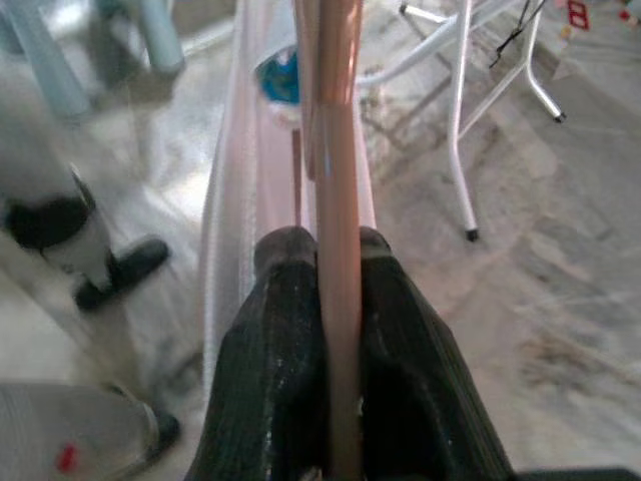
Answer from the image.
Prompt: For point column 165, row 337 and point column 467, row 128, whose distance to the camera is larger?
(A) point column 165, row 337 (B) point column 467, row 128
Response: (B) point column 467, row 128

Prompt: please estimate depth for point column 542, row 146
(A) 249.2 cm (B) 115.3 cm
Response: (B) 115.3 cm

Prompt: I need to know: is point column 179, row 200 over 200 cm from the camera?
(A) No (B) Yes
Response: (A) No

Prompt: How far does the camera sit from point column 322, row 247?
(A) 13.6 cm (B) 3.1 cm (C) 6.5 cm
Response: (C) 6.5 cm

Prompt: From where this photo was taken, how far away is point column 395, row 207?
(A) 98.2 cm (B) 392.0 cm (C) 49.2 cm (D) 196.2 cm
Response: (A) 98.2 cm

